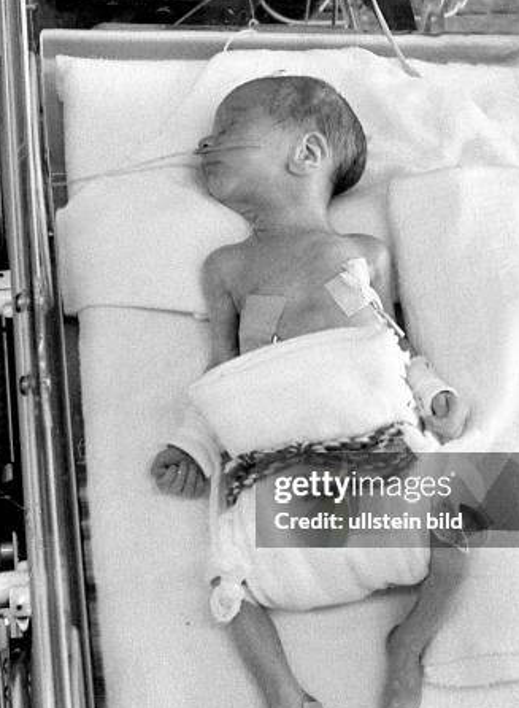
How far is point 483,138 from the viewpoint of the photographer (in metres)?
1.88

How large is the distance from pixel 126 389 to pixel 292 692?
0.51 meters

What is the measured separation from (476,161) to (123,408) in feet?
2.42

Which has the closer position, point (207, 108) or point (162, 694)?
point (162, 694)

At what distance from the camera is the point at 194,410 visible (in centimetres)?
159

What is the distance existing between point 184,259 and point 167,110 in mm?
315

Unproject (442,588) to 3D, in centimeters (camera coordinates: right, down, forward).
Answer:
(24, 31, 147)

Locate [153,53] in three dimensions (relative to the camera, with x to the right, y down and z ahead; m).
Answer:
(-0.20, -0.55, 2.03)

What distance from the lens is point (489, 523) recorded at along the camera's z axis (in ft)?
5.06

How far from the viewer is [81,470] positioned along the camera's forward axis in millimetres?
1632

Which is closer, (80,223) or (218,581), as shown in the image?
(218,581)

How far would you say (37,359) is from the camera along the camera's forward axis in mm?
1334

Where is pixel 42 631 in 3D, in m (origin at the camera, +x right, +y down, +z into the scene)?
(-0.23, 0.29, 1.17)

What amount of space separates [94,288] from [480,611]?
2.45 feet

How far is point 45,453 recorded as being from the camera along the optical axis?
130 cm

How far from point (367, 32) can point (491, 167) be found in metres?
0.45

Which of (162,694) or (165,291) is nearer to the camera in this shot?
(162,694)

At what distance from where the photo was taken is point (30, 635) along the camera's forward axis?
4.23 ft

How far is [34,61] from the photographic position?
1747 millimetres

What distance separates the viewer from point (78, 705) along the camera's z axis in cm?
133

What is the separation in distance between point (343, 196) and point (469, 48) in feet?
1.63
